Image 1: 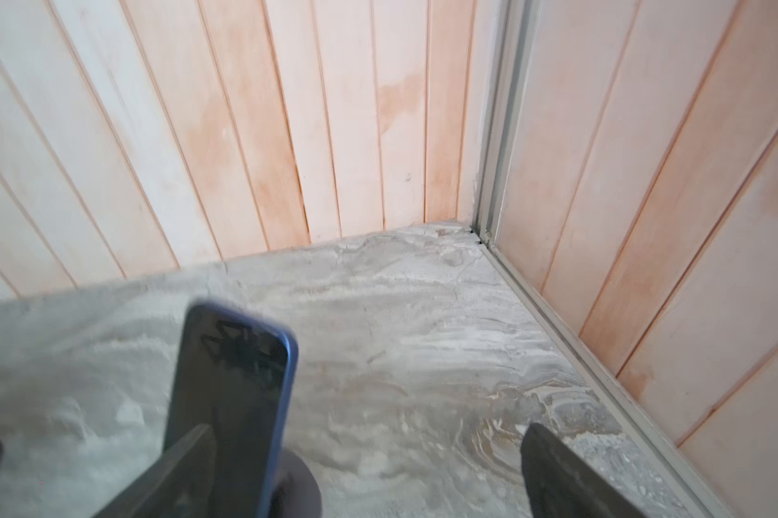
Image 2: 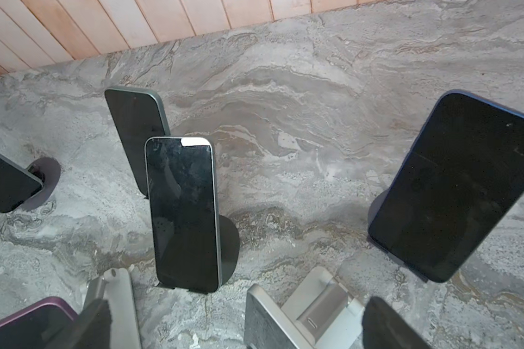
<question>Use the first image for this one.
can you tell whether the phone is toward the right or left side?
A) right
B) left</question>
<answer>B</answer>
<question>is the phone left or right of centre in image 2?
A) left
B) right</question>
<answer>B</answer>
